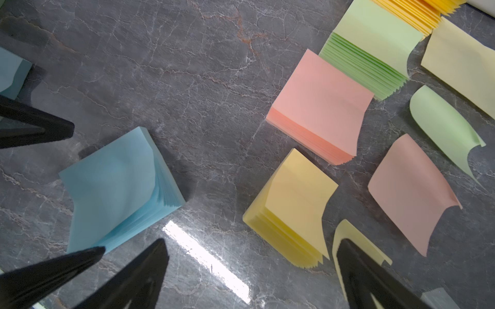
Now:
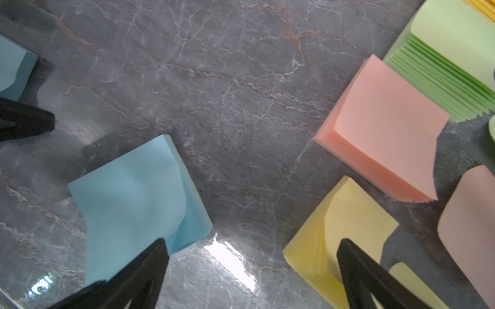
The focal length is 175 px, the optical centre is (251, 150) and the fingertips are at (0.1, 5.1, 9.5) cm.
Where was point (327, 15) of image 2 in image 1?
[272, 21]
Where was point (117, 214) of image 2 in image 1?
[100, 192]
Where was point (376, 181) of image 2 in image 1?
[317, 151]
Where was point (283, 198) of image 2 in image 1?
[242, 171]
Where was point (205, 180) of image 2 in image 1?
[174, 158]
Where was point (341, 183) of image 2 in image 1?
[288, 154]
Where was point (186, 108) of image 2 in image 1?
[158, 100]
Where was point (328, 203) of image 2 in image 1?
[276, 172]
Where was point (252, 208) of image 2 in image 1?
[215, 181]
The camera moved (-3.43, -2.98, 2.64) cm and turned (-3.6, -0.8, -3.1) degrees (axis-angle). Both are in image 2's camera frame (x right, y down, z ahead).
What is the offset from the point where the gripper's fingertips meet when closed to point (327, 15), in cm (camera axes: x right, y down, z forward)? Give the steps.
Match in image 1: (272, 21)
Lens distortion: small
With the camera's turn undone = (272, 21) rotated by (3.6, 0.8, 3.1) degrees = (283, 4)
Parallax in x = 283 - 327 = -44 px
Pixels from centre = 283 - 251 = 32 px
Depth = (focal length * move right - pixels from centre * move ahead) / parallax = (175 * (-3.43) - 32 * 2.64) / (-44) = (-600.25 - 84.48) / (-44) = -684.73 / (-44) = 15.6 cm
Right of the camera ~ 6.7 cm
Down from the camera ~ -11.3 cm
Offset = (right, down, depth) - fingertips = (6.7, -11.3, 15.6) - (0.1, 5.1, 9.5) = (6.6, -16.4, 6.1) cm
Is that point where the fingertips would close? no
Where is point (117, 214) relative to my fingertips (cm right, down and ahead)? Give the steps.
Match in image 1: (100, 192)
Lens distortion: small
With the camera's turn undone = (100, 192) rotated by (3.6, 0.8, 3.1) degrees = (104, 172)
Parallax in y = 172 - 214 = -42 px
Pixels from centre = 172 - 150 = 22 px
Depth = (focal length * move down - pixels from centre * move ahead) / parallax = (175 * (-2.98) - 22 * 2.64) / (-42) = (-521.5 - 58.08) / (-42) = -579.58 / (-42) = 13.8 cm
Right of the camera ~ -10.7 cm
Down from the camera ~ 4.7 cm
Offset = (right, down, depth) - fingertips = (-10.7, 4.7, 13.8) - (0.1, 5.1, 9.5) = (-10.8, -0.4, 4.3) cm
Is that point where the fingertips would close? no
